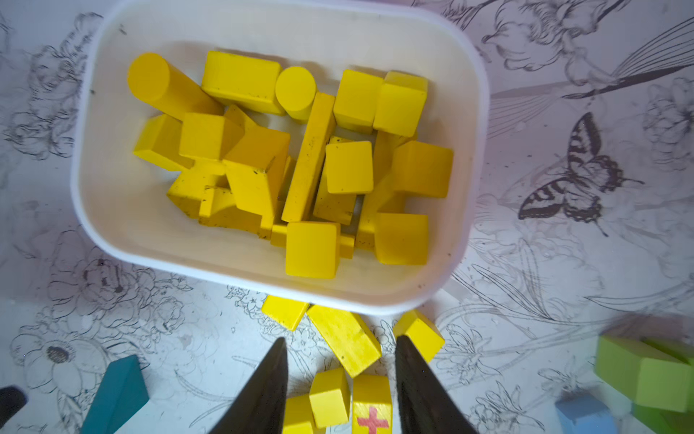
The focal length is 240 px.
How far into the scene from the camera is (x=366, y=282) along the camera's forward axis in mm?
157

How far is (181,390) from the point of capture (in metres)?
0.219

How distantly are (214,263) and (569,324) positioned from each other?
0.875ft

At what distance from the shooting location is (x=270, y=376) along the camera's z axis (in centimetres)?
7.4

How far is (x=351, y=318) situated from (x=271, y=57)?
0.200 metres

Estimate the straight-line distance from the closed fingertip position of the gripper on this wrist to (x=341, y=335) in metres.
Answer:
0.103

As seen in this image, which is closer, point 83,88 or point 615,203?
point 83,88

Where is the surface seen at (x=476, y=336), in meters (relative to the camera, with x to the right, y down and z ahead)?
(0.110, 0.093, 0.197)

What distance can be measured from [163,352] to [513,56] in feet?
1.240

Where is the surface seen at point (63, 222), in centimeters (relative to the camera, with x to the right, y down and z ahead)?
(-26.0, 0.9, 22.9)

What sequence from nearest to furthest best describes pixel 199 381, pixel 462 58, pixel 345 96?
pixel 462 58, pixel 345 96, pixel 199 381

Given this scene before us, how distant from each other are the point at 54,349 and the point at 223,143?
0.847 ft

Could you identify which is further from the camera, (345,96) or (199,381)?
(199,381)

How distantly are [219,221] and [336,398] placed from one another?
0.152m

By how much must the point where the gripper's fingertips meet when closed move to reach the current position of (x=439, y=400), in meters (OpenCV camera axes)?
(0.026, -0.004, -0.030)

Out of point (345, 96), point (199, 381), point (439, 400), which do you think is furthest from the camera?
point (199, 381)

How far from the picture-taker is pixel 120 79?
0.547 ft

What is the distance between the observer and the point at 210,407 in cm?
21.6

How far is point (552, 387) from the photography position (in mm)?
192

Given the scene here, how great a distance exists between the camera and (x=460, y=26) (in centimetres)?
19.6

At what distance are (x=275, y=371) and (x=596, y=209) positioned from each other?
0.251 m

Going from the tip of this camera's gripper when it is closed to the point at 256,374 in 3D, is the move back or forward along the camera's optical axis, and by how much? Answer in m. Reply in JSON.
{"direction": "back", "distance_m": 0.020}

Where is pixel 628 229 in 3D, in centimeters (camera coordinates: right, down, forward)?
(22.1, 1.3, 18.7)

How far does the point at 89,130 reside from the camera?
15.6 centimetres

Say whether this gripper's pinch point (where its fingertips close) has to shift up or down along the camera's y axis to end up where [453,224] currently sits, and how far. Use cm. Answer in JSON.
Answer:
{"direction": "up", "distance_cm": 4.4}

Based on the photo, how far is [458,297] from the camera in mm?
198

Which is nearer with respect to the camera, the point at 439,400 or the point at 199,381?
the point at 439,400
